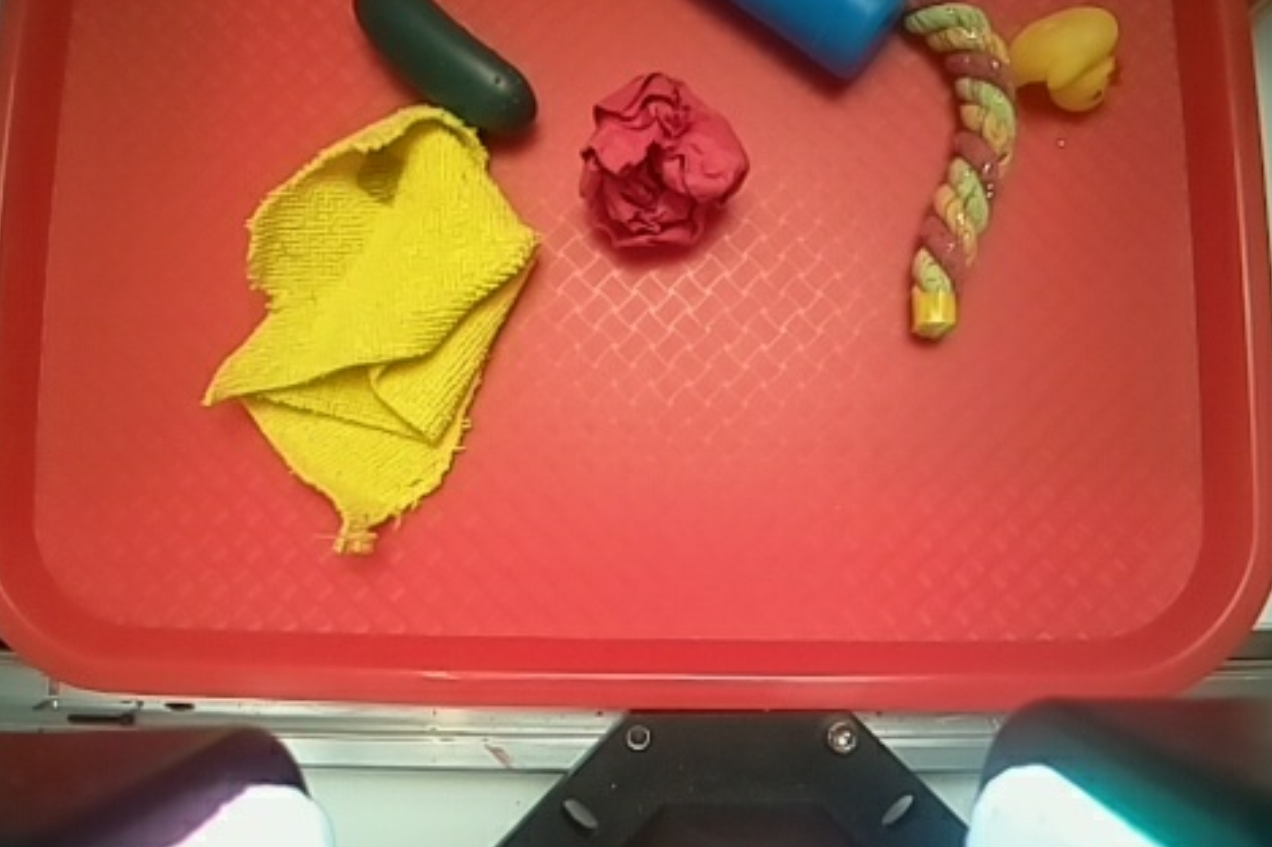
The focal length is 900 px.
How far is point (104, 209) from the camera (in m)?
0.28
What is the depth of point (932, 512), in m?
0.26
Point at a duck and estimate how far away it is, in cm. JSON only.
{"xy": [1067, 58], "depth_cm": 25.3}
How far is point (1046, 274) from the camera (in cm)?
26.8
